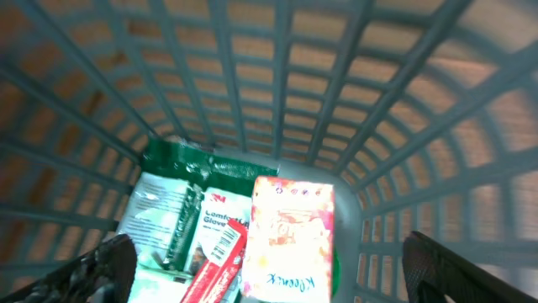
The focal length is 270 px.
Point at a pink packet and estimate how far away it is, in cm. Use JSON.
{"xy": [288, 252], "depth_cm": 16.8}
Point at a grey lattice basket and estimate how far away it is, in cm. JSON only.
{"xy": [372, 93], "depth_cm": 16.3}
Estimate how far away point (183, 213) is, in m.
0.270
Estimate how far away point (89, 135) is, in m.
0.212
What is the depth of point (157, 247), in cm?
26.1
